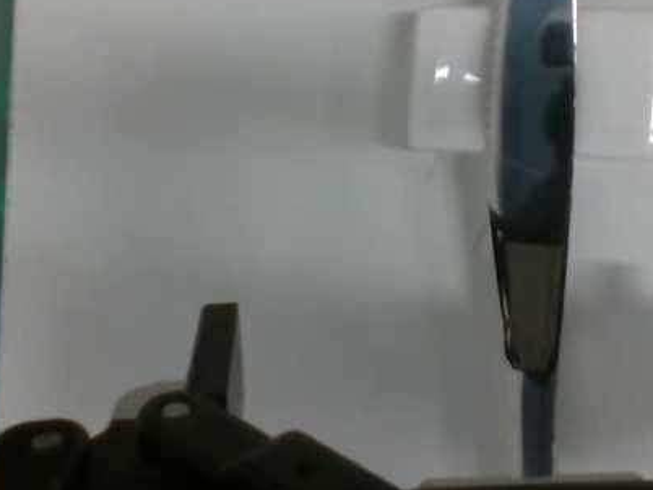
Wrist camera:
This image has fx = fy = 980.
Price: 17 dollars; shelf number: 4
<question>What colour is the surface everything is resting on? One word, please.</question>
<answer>White</answer>
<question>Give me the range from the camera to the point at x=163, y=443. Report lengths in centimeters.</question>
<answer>12.8 centimetres</answer>
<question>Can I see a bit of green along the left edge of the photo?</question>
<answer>Yes, near the top left.</answer>
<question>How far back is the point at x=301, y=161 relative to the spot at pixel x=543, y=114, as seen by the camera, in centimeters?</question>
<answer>4.0 centimetres</answer>
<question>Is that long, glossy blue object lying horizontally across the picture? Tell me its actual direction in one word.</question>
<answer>Vertically</answer>
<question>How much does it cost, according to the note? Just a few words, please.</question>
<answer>17 dollars</answer>
